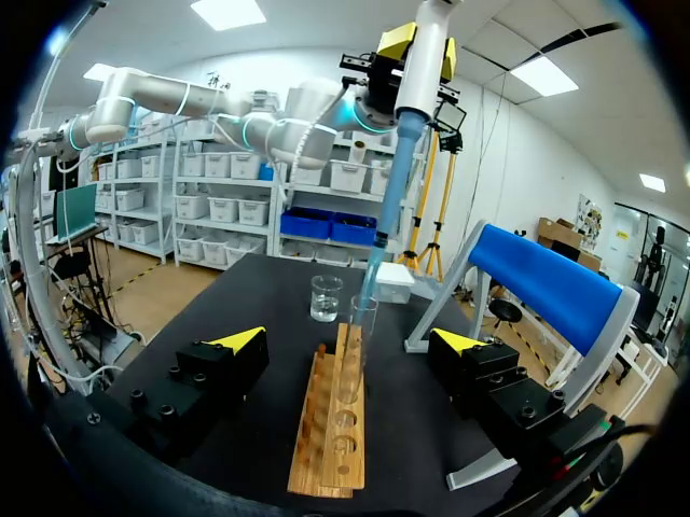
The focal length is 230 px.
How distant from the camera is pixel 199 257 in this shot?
195.0cm

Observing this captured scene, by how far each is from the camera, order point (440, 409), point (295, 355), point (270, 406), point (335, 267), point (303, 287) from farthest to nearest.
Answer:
point (335, 267) → point (303, 287) → point (295, 355) → point (440, 409) → point (270, 406)

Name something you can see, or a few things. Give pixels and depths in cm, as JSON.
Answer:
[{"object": "pipette", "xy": [401, 151], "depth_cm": 12.5}, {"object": "tube", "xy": [361, 335], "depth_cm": 16.8}]

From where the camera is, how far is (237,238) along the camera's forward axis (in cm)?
211.6

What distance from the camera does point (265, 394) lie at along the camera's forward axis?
26.3 cm

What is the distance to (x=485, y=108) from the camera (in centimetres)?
196.9

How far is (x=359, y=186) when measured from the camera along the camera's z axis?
1.75 metres

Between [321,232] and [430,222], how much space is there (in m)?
1.24

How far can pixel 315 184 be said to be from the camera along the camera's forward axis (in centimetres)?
183.3

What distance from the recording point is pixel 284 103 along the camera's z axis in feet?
6.41

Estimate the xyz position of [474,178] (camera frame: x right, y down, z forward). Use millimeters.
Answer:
(1435, -853, 2233)

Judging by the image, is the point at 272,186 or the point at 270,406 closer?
the point at 270,406

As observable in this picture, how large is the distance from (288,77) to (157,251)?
8.140ft

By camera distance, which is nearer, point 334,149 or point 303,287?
point 303,287

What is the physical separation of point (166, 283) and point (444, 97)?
2.41 meters

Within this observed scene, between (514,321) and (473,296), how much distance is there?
1.02m

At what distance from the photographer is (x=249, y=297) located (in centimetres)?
49.7

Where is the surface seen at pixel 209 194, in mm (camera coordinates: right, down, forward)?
(-1615, -670, 2208)
